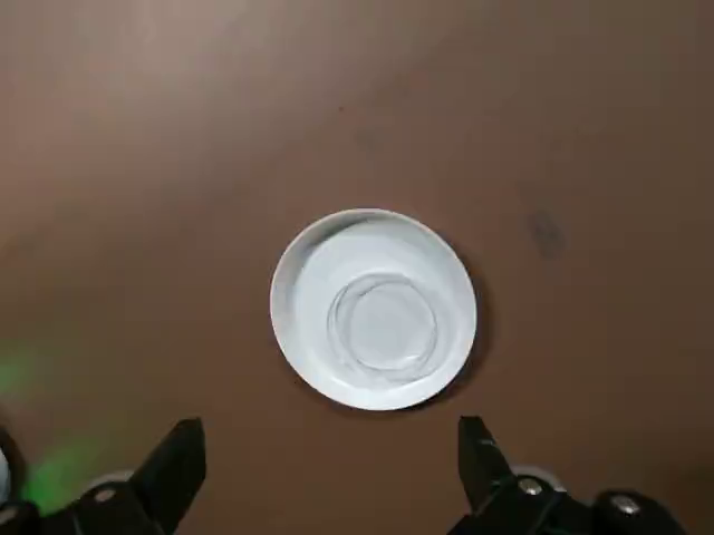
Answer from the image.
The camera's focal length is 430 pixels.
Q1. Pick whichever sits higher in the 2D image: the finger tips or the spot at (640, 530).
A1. the finger tips

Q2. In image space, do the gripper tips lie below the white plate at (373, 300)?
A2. yes

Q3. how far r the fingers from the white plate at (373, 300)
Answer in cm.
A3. 24.0 cm

